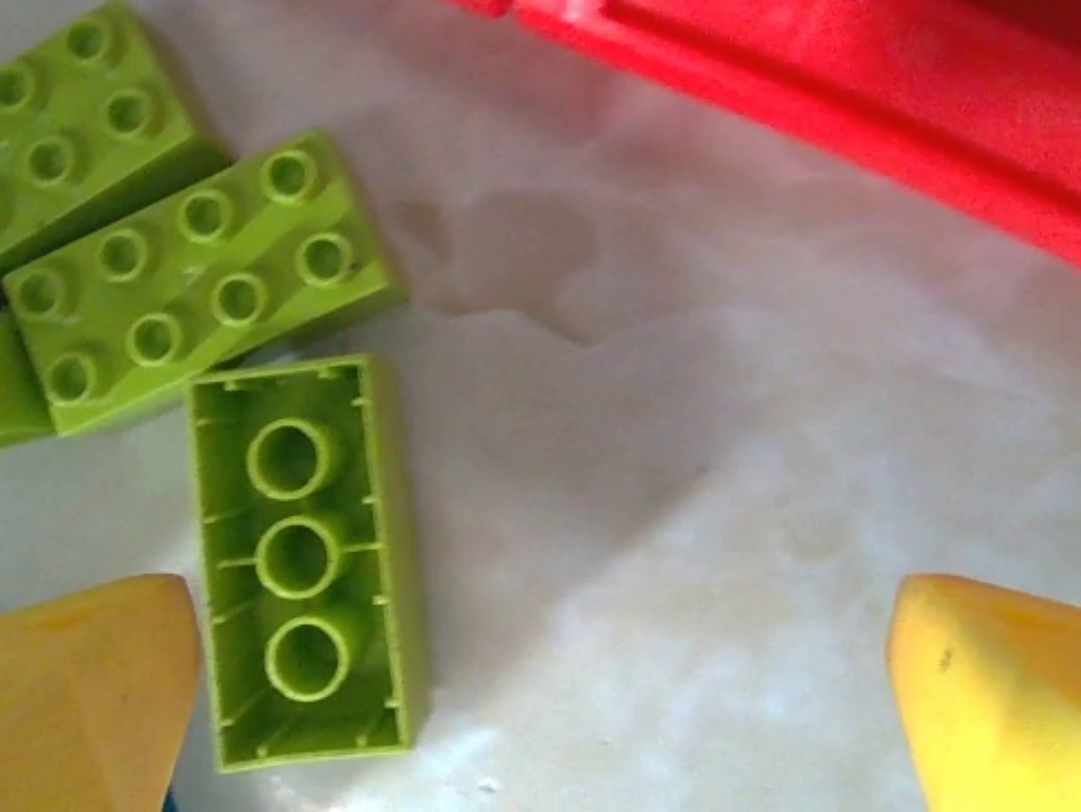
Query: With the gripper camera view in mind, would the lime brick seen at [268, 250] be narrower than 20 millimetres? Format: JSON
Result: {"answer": false}
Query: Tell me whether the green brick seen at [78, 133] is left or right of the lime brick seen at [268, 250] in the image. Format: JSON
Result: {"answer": "left"}
